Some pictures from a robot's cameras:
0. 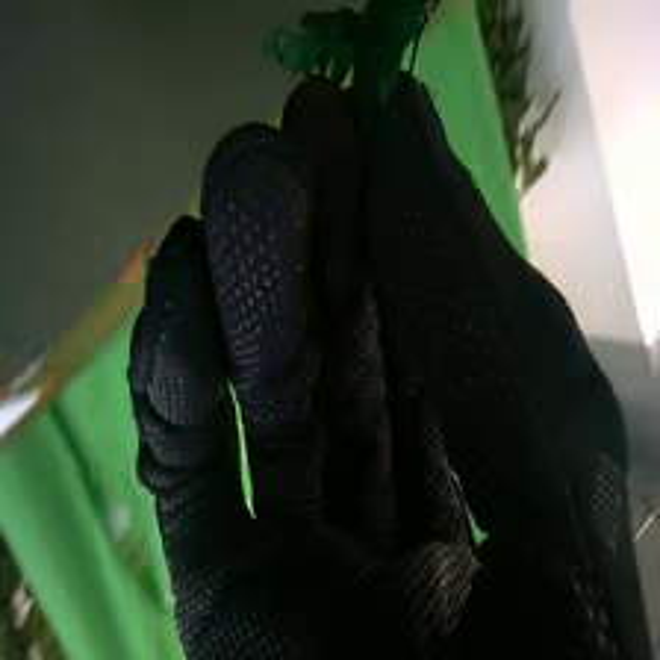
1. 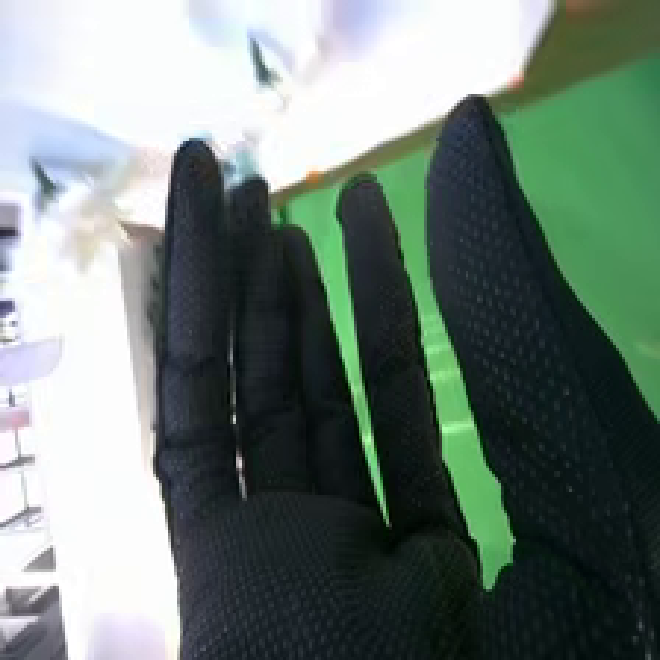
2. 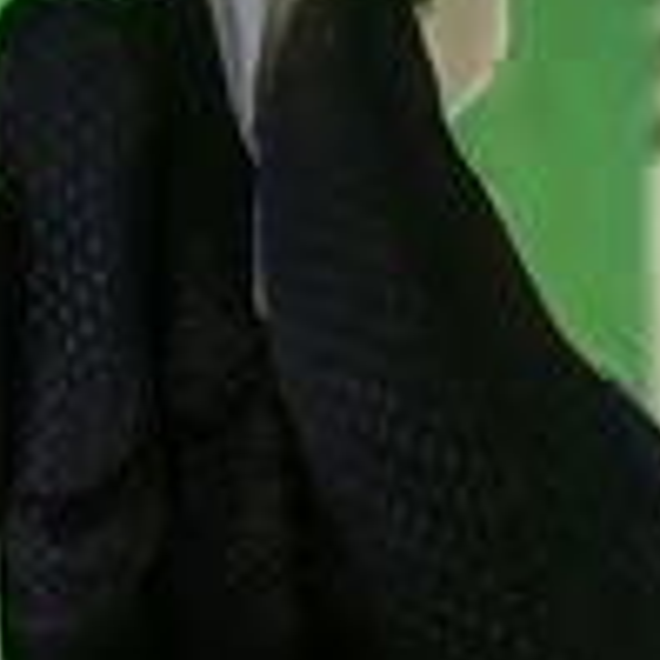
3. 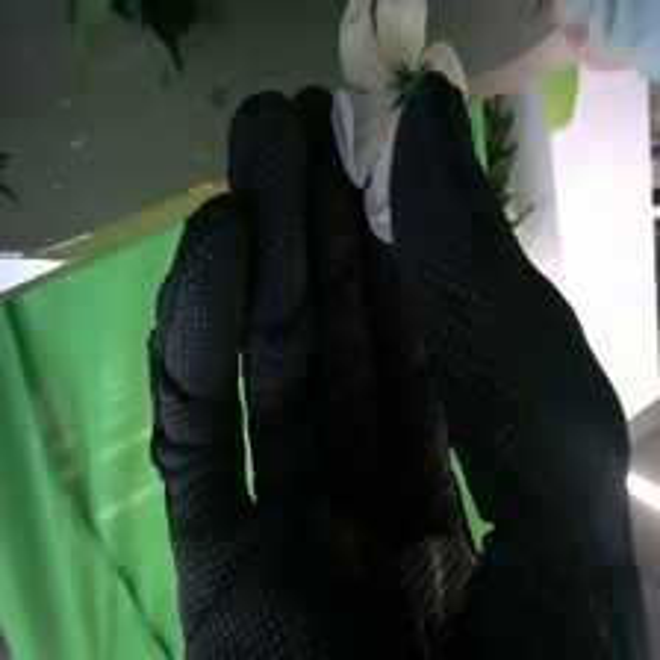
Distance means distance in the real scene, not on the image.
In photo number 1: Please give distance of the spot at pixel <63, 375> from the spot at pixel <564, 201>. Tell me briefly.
Close to 3.37 m.

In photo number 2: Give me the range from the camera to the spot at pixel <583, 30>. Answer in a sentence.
I'd estimate 1.47 m.

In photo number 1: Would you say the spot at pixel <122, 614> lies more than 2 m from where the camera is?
yes

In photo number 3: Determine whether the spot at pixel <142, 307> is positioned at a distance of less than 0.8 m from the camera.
no

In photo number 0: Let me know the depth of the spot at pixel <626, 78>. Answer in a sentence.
That's 2.19 m.

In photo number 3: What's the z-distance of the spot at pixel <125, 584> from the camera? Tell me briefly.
1.22 m or so.

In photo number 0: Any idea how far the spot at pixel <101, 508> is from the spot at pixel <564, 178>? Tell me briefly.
Around 3.00 m.

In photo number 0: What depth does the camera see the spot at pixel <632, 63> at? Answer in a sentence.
That's 2.16 m.

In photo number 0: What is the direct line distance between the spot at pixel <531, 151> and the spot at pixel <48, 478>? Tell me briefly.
2.97 m

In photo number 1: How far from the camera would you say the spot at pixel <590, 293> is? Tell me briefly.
0.96 m.

